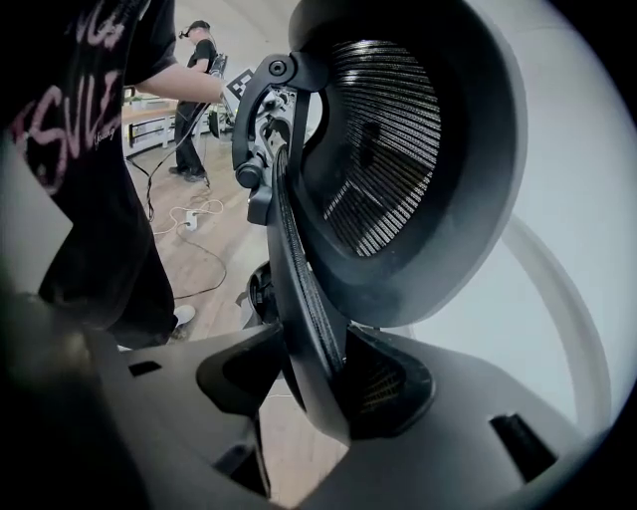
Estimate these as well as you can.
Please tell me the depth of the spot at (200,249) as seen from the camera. 1.05 m
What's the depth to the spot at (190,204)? 1.24 m
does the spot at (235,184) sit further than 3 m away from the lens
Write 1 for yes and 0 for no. 0
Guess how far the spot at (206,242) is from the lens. 1.11 m
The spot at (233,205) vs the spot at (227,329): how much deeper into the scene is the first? 0.70 m
